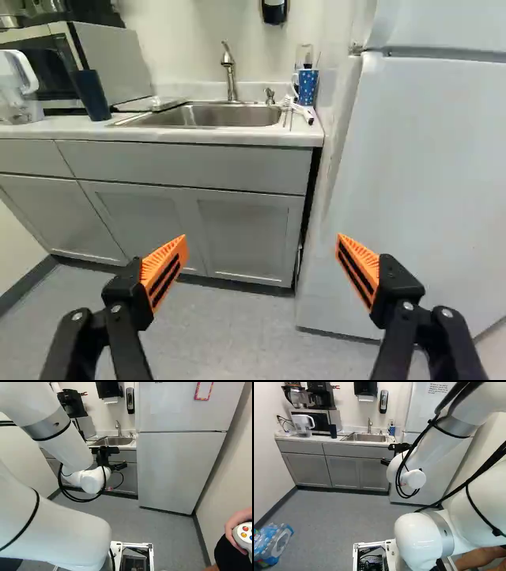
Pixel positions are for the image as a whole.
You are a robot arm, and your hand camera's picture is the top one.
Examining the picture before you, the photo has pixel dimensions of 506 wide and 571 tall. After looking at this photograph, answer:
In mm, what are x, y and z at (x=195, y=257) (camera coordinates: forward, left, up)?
(935, 319, -300)

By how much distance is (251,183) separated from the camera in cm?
62.9

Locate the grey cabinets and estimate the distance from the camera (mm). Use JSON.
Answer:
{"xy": [182, 170], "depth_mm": 639}

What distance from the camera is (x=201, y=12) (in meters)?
0.86

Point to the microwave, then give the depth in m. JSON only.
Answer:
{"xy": [113, 63], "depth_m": 0.794}

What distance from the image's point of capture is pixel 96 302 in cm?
93.7

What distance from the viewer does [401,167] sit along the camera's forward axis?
15.14 inches

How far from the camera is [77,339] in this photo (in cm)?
8.8

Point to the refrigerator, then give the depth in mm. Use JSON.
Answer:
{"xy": [427, 182], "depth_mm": 393}

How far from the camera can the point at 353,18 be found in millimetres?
318

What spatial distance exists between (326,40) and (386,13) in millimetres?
490

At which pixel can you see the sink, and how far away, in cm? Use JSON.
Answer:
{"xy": [210, 115], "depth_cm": 96.0}

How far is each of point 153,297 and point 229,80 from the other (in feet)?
3.38

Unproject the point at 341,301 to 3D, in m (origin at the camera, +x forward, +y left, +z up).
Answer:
(0.681, -0.301, -0.382)

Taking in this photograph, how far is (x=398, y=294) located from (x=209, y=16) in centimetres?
122.5

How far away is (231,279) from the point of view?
953mm

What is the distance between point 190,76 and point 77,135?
64.6cm

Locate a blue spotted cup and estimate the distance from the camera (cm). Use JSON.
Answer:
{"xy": [307, 89], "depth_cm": 82.5}

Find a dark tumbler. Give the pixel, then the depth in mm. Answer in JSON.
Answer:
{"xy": [91, 96], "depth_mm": 643}

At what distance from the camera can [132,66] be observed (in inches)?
34.92

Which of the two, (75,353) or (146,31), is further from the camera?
(146,31)

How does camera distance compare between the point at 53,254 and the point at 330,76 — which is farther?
the point at 53,254
